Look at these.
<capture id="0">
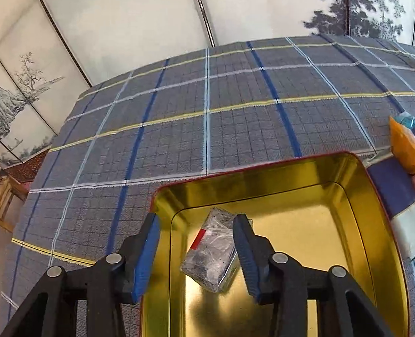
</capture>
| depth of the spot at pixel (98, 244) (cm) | 20.0 |
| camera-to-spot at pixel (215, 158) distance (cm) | 23.7 |
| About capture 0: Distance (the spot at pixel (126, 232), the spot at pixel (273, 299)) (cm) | 18.0 |
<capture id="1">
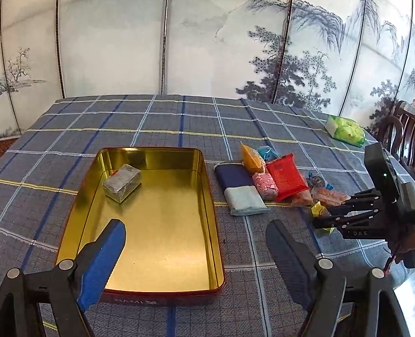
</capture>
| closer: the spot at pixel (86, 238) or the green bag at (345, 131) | spot at pixel (86, 238) |
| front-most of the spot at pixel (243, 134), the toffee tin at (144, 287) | toffee tin at (144, 287) |
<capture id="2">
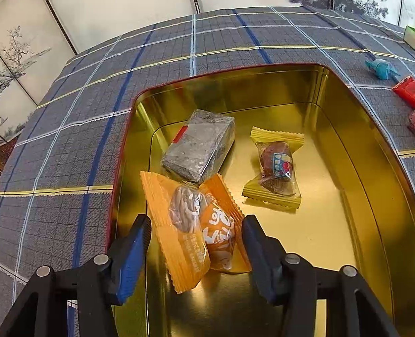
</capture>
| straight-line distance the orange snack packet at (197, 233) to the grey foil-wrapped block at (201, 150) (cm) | 6.3 |
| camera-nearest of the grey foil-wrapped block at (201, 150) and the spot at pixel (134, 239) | spot at pixel (134, 239) |
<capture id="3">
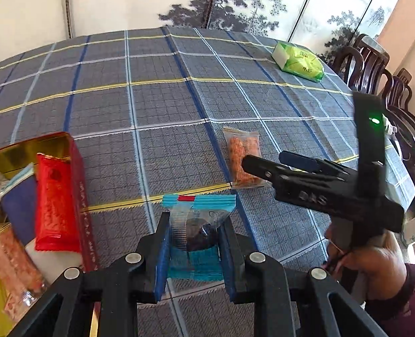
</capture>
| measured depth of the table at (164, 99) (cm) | 31.8 |
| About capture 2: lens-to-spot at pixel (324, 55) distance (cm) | 24.4 |
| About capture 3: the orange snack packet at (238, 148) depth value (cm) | 27.2 |
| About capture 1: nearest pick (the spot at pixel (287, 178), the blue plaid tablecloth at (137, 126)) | spot at pixel (287, 178) |
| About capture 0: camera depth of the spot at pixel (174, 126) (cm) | 29.2 |
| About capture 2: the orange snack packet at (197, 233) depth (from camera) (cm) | 10.2 |
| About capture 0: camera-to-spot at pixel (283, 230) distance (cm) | 16.8 |
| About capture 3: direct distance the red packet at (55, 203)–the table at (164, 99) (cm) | 23.1 |
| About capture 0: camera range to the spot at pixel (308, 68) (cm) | 31.4 |
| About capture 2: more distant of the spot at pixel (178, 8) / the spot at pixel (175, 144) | spot at pixel (178, 8) |
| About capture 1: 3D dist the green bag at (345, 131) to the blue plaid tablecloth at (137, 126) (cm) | 63.3 |
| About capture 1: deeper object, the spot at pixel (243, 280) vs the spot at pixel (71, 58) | spot at pixel (71, 58) |
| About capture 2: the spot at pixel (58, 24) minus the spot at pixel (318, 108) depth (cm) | 29.3 |
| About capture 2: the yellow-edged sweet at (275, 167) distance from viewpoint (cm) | 13.4 |
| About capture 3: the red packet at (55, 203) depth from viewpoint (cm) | 15.6 |
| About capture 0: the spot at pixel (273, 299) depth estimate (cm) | 6.4 |
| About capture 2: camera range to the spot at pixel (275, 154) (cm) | 13.6 |
